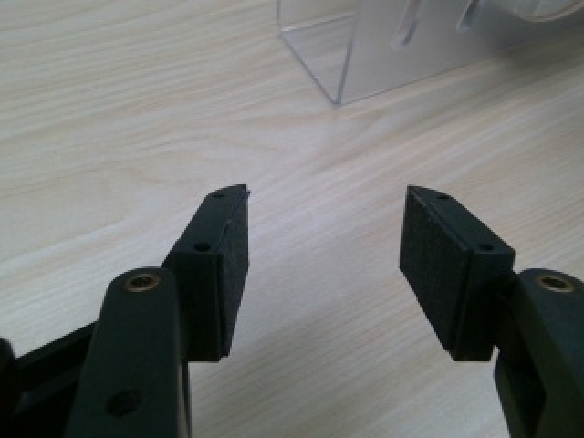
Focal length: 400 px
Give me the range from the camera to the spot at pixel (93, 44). 8.1 inches
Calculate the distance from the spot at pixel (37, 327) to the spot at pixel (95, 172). 2.6 inches
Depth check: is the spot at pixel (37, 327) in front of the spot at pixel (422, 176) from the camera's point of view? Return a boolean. True
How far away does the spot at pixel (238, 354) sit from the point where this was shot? 5.2 inches
